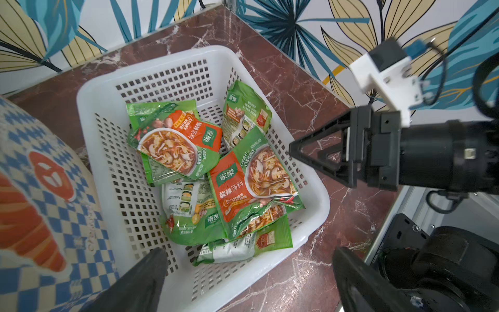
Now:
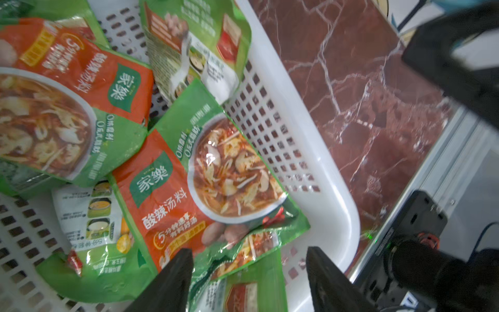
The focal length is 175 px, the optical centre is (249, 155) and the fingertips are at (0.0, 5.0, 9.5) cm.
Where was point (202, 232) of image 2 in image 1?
[248, 200]
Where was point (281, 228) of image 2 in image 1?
[289, 205]
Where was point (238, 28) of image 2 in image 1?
[266, 113]
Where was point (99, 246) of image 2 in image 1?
[184, 216]
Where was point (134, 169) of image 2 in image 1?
[218, 170]
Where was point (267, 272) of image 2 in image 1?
[279, 225]
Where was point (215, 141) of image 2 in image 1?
[261, 158]
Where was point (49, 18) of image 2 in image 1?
[183, 110]
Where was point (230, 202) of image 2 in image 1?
[265, 190]
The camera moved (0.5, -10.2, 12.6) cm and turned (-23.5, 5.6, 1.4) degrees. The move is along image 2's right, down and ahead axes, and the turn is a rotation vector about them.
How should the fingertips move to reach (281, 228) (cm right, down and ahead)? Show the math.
Match in image 1: (289, 205)
Lens distortion: small
With the camera's turn undone = (289, 205) rotated by (23.5, -5.6, -1.4) degrees = (271, 131)
Shift in y = 131 − 228 = -97 px
Pixels from centre = 131 − 155 = -24 px
Depth = (focal length × move down − pixels from centre × move ahead) / shift = (175 × (-10.2) − (-24) × 12.6) / (-97) = (-1785 − (-302.4)) / (-97) = -1482.6 / (-97) = 15.3 cm
Right of the camera ≈ 2.9 cm
Down from the camera ≈ 6.0 cm
Offset = (right, down, depth) − fingertips = (2.9, 6.0, 15.3) − (0.0, 5.0, 9.5) = (2.9, 1.0, 5.8) cm
Between the fingers? no
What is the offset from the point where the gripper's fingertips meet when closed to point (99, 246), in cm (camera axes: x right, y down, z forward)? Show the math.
Match in image 1: (184, 216)
Lens distortion: small
With the camera's turn undone = (184, 216) rotated by (23.5, -5.6, -1.4) degrees = (169, 144)
Shift in y = 144 − 246 = -102 px
Pixels from centre = 144 − 155 = -11 px
Depth = (focal length × move down − pixels from centre × move ahead) / shift = (175 × (-10.2) − (-11) × 12.6) / (-102) = (-1785 − (-138.6)) / (-102) = -1646.4 / (-102) = 16.1 cm
Right of the camera ≈ -13.8 cm
Down from the camera ≈ 7.9 cm
Offset = (right, down, depth) − fingertips = (-13.8, 7.9, 16.1) − (0.0, 5.0, 9.5) = (-13.8, 2.9, 6.6) cm
Between the fingers? no
